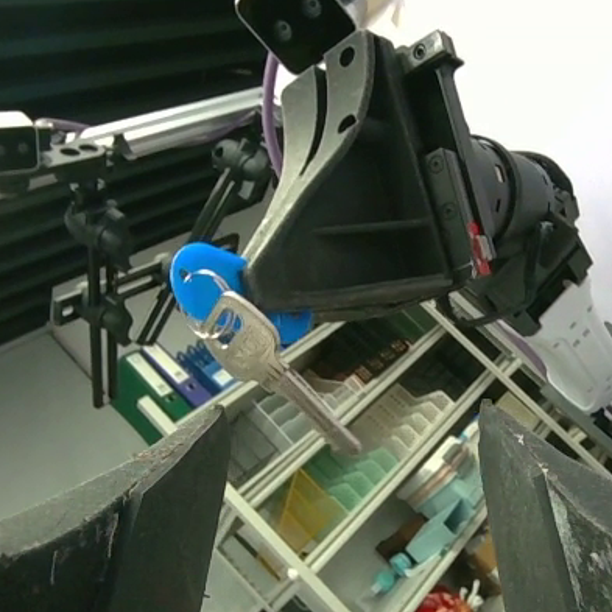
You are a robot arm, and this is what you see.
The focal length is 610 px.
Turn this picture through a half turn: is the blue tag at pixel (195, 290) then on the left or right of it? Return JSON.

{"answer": "right"}

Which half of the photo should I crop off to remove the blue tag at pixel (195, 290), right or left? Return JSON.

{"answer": "left"}

